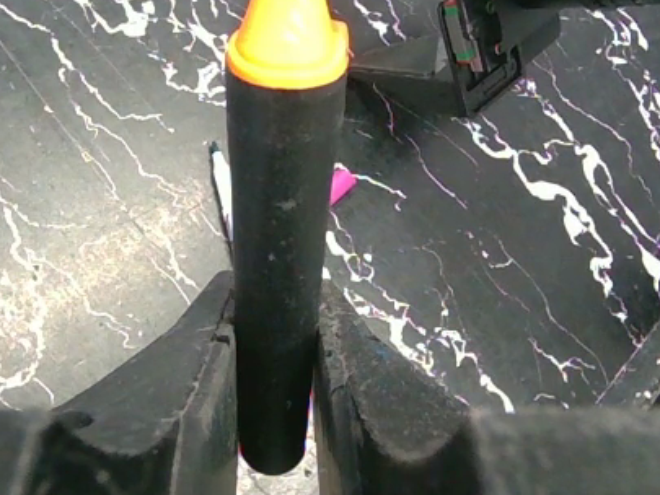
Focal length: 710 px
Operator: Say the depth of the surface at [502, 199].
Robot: roughly 16.4 in
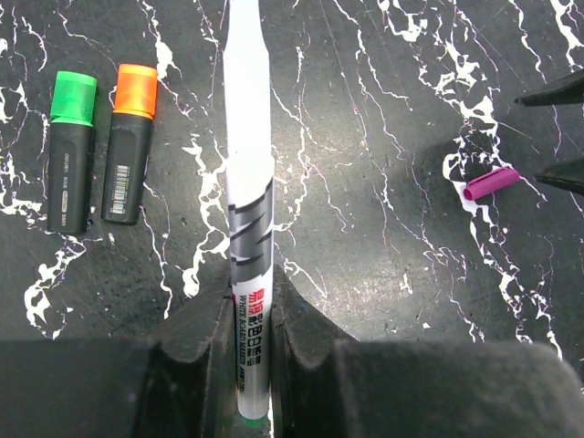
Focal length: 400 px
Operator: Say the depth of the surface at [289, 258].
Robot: roughly 11.3 in
